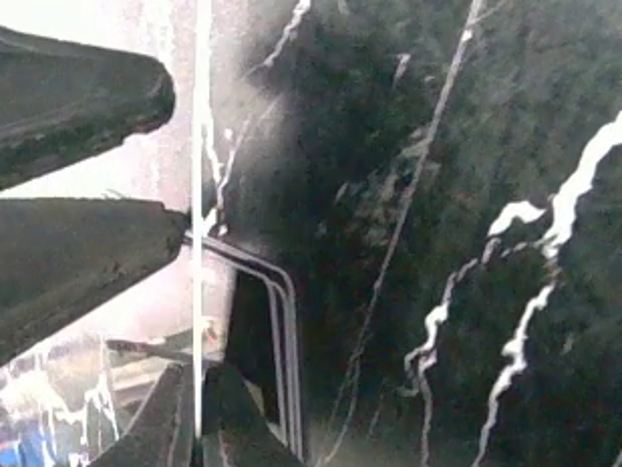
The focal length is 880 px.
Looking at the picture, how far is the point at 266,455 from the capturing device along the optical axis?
98mm

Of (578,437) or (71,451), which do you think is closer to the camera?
(578,437)

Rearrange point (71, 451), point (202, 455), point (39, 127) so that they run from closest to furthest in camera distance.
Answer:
point (202, 455)
point (39, 127)
point (71, 451)

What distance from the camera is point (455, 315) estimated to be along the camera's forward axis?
0.112 meters

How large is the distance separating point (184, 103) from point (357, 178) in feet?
0.171

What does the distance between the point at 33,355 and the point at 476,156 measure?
242 millimetres

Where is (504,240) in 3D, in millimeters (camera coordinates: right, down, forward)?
(22, 1, 103)

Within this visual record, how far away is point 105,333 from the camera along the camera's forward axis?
230 mm

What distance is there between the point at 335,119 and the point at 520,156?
0.111ft

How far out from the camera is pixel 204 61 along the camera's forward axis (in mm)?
154

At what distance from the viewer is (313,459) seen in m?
0.150

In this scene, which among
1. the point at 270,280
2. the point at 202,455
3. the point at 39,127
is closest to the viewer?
the point at 202,455

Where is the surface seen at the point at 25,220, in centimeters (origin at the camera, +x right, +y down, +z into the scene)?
(-5.8, -0.3, 17.1)

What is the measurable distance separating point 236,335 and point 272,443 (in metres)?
0.061

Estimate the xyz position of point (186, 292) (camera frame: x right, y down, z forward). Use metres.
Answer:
(-0.026, 0.012, 0.181)

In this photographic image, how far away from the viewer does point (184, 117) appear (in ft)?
0.539

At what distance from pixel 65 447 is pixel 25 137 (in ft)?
0.644

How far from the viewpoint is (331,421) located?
14.3 centimetres

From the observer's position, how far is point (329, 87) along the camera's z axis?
125 millimetres

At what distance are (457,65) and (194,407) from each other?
2.16 inches

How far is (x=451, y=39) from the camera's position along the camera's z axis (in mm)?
103

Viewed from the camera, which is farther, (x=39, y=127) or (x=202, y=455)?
(x=39, y=127)

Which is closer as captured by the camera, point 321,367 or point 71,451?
point 321,367
